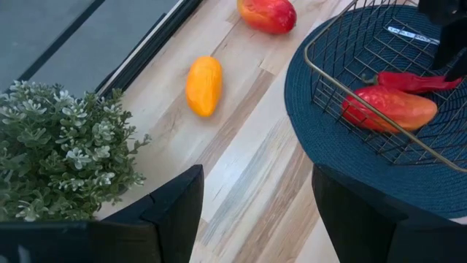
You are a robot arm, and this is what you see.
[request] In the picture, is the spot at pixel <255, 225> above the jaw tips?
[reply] No.
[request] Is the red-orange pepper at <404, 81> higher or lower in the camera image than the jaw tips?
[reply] The red-orange pepper at <404, 81> is higher in the camera image.
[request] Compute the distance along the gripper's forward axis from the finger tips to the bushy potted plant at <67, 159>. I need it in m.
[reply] 0.101 m.
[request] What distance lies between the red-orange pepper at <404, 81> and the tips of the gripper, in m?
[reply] The fingertips are 0.369 m from the red-orange pepper at <404, 81>.
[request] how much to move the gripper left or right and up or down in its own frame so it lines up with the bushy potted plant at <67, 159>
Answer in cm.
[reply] The in-plane displacement from the gripper axis to the bushy potted plant at <67, 159> amounts to 16.9 cm to the left and 4.2 cm down.
